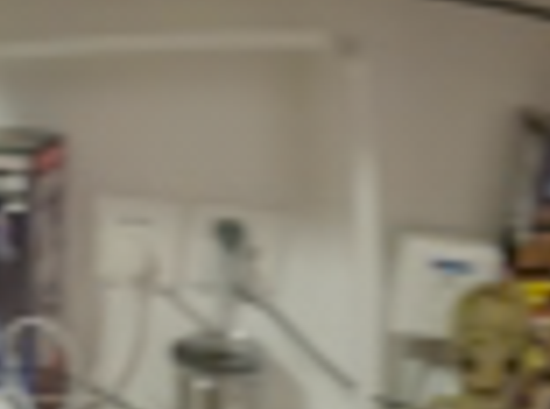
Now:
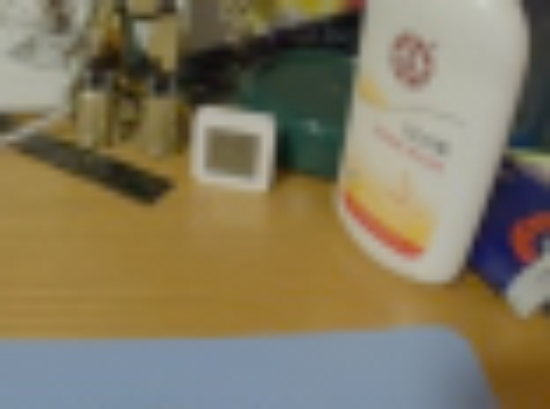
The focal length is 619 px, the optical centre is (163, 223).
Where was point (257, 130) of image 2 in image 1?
out of view
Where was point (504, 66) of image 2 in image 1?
out of view
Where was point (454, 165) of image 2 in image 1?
out of view
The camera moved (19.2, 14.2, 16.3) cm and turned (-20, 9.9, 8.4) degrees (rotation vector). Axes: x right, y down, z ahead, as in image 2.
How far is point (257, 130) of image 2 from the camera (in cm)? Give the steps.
Match in image 1: out of view, so can't triangulate
Estimated depth ≈ 32.2 cm
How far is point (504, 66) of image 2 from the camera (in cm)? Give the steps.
Match in image 1: out of view, so can't triangulate
Estimated depth ≈ 20.3 cm
